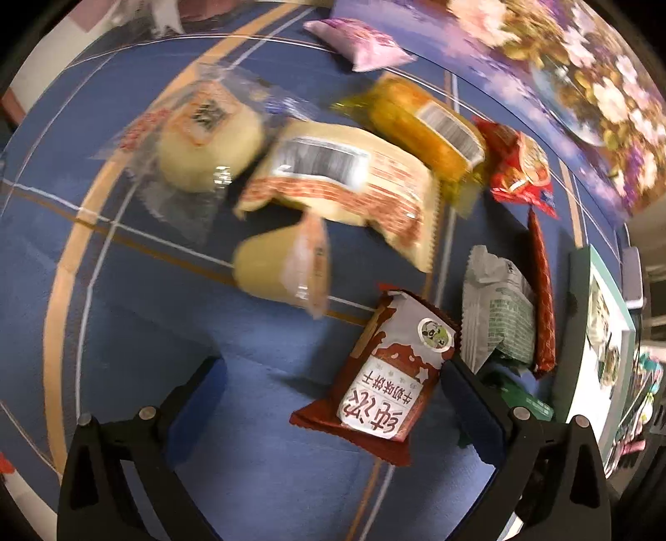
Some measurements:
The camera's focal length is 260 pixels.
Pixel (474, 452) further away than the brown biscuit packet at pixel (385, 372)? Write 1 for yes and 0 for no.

1

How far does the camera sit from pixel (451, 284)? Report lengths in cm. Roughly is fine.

Roughly 14 centimeters.

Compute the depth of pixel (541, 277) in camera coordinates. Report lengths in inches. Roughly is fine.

It's about 5 inches away.

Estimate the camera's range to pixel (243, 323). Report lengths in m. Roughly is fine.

0.11 meters from the camera.

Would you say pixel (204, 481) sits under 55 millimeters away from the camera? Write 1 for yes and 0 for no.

0

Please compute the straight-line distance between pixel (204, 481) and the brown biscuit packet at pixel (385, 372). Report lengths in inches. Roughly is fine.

~4 inches

